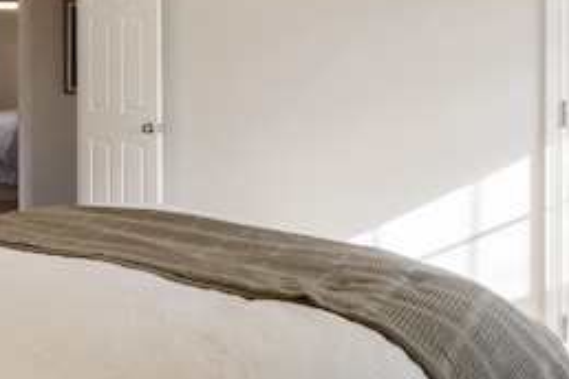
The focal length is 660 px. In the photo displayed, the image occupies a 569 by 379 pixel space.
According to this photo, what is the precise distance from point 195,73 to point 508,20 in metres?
1.81

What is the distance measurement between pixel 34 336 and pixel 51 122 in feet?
15.6

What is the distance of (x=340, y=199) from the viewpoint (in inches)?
130

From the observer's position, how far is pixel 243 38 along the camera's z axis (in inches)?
142

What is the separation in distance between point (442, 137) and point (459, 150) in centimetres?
9

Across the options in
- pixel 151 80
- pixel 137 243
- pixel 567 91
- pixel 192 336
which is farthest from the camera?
pixel 151 80

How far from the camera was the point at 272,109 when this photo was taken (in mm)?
3523

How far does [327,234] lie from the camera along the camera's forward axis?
3.36 meters

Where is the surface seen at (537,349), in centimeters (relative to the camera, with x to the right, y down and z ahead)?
(50, 31, 156)

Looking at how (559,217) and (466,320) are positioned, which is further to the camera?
(559,217)

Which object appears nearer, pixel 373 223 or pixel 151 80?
pixel 373 223

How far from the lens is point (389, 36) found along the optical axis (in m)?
3.02

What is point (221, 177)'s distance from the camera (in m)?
3.81

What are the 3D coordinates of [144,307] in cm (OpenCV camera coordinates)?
(-28, 23, 132)

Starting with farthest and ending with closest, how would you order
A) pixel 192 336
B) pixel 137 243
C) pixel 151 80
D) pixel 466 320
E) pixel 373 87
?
1. pixel 151 80
2. pixel 373 87
3. pixel 137 243
4. pixel 466 320
5. pixel 192 336

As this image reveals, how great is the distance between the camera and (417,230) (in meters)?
3.07

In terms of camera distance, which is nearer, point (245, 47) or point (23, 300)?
point (23, 300)

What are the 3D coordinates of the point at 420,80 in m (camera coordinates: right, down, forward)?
(0.56, -0.48, 2.95)

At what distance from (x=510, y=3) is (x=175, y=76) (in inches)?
78.6

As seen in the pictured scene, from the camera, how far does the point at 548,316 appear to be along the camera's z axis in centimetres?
276

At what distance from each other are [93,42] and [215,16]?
946 millimetres

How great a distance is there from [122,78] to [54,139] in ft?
6.14

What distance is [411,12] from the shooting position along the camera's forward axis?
294cm
